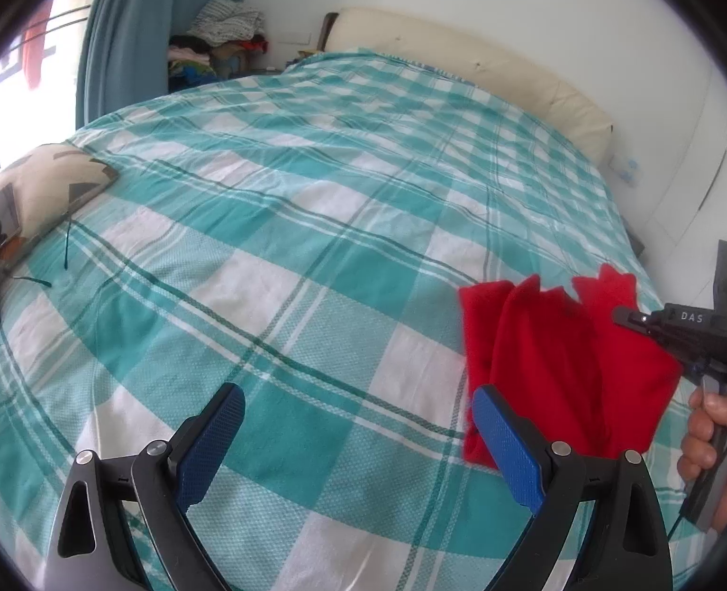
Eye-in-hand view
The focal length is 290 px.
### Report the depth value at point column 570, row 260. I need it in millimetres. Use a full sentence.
Point column 570, row 260 is at a depth of 445 millimetres.

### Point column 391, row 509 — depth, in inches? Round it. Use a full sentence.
In this image, the depth of point column 391, row 509 is roughly 6 inches.

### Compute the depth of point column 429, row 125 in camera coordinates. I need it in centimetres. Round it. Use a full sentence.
The z-distance from the camera to point column 429, row 125 is 84 centimetres.

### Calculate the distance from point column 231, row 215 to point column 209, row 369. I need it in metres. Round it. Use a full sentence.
As the crow flies, point column 231, row 215 to point column 209, row 369 is 0.19 metres.

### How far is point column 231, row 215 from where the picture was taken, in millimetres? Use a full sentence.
Point column 231, row 215 lies at roughly 302 millimetres from the camera.

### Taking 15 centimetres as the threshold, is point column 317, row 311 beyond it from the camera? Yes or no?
yes

